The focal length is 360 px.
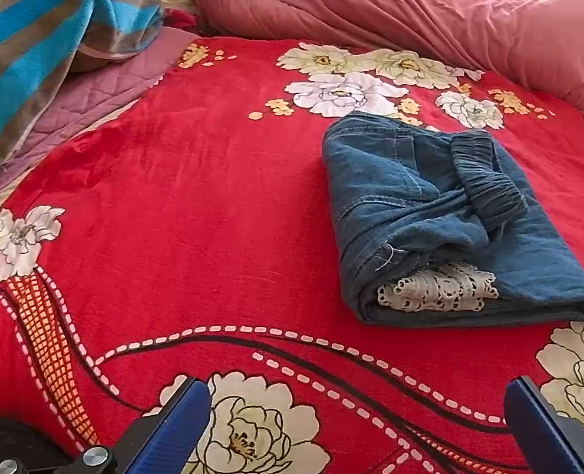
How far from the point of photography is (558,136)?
16.69 inches

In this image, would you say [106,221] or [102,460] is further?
[106,221]

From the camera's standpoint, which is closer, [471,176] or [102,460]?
[102,460]

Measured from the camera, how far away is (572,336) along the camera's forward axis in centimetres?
18.0

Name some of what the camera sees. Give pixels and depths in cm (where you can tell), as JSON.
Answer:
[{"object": "rolled pink duvet", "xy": [474, 19], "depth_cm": 53.6}, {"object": "folded blue pants", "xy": [444, 225], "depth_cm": 17.9}, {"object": "red floral blanket", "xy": [191, 214], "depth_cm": 27.9}, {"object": "striped pillow", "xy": [2, 55]}]

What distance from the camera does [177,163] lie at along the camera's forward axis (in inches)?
13.29

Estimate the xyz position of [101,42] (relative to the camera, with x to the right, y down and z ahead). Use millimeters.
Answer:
(-305, -305, 447)

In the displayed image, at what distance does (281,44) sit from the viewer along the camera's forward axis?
2.021 ft

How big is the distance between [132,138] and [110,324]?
0.247 meters

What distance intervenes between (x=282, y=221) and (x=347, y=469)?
0.177 m

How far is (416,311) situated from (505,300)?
0.188 ft

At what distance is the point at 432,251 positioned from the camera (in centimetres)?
18.2

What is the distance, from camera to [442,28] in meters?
0.557

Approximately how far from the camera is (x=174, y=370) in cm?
18.4

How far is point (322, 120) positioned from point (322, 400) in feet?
1.021

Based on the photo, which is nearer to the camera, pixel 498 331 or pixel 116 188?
pixel 498 331

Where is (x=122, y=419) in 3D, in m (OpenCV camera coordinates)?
(-0.097, 0.094, 0.165)

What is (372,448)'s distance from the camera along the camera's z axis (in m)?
0.151
